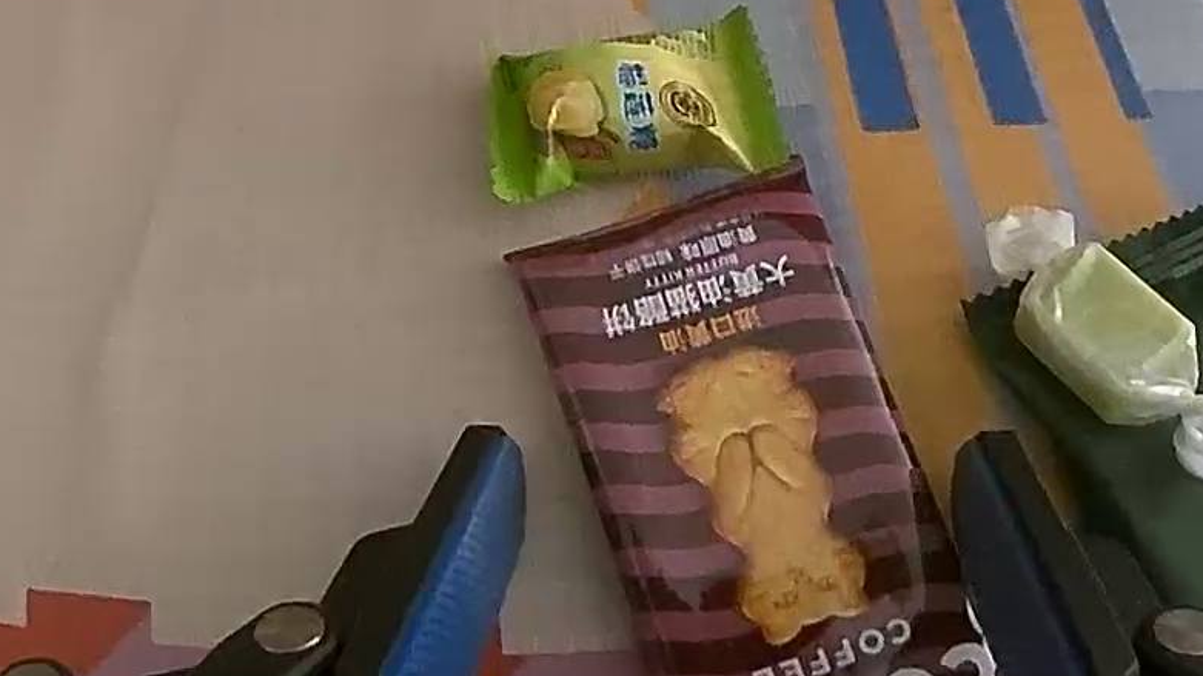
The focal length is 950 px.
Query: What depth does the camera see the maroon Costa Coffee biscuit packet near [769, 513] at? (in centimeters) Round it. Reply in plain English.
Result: The camera is 11 centimetres from the maroon Costa Coffee biscuit packet near [769, 513].
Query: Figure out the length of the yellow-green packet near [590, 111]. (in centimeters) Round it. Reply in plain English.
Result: I make the yellow-green packet near [590, 111] about 4 centimetres.
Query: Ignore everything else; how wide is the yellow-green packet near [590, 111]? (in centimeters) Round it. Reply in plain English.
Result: 2 centimetres or so.
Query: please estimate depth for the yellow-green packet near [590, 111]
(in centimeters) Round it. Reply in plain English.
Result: Its depth is about 13 centimetres.
